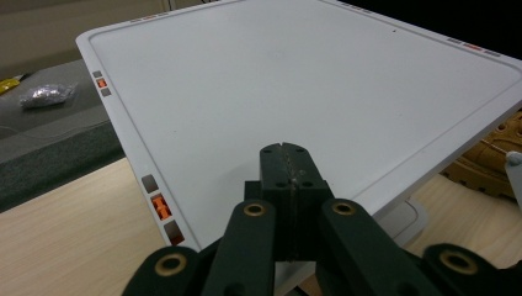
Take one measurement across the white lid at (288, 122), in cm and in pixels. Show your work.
Physical size ~ 20.6 cm
Opposite edges: (114, 128), (507, 116)
Size in the image = sqrt((507 - 114)**2 + (128 - 116)**2) = 393 px
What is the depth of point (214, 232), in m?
0.085
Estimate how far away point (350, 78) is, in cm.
17.3
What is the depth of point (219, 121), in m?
0.145
